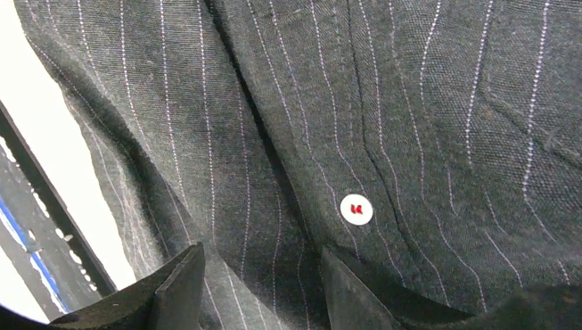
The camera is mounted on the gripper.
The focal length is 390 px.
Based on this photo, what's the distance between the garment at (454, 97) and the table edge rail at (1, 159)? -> Estimated: 30.3 cm.
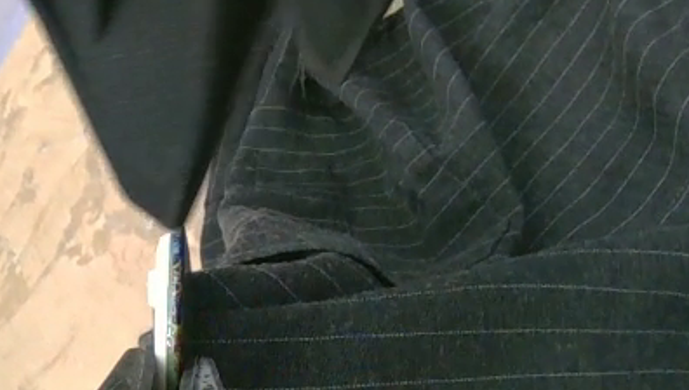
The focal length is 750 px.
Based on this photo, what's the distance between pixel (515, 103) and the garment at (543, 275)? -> Estimated: 16.2 cm.
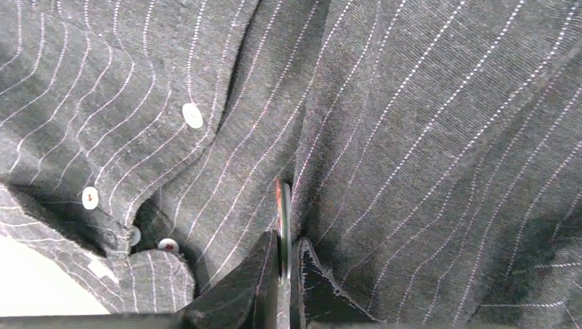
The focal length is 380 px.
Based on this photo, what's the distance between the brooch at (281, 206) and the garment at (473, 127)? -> Estimated: 7.4 cm.
